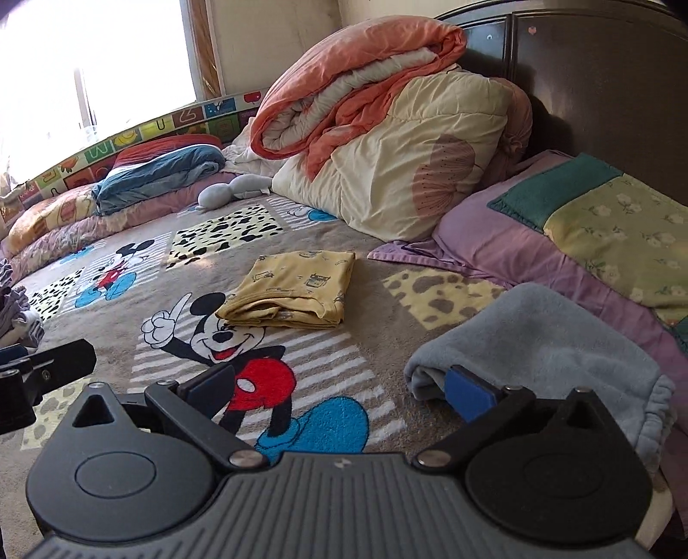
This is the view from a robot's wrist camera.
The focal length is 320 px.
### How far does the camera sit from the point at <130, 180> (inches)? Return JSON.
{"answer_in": 40.4}

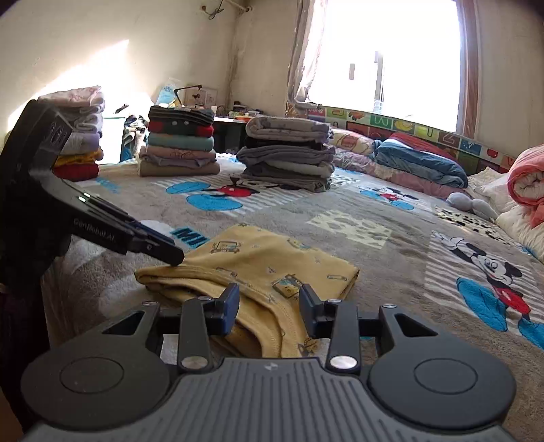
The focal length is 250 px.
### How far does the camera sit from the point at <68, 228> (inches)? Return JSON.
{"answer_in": 5.3}

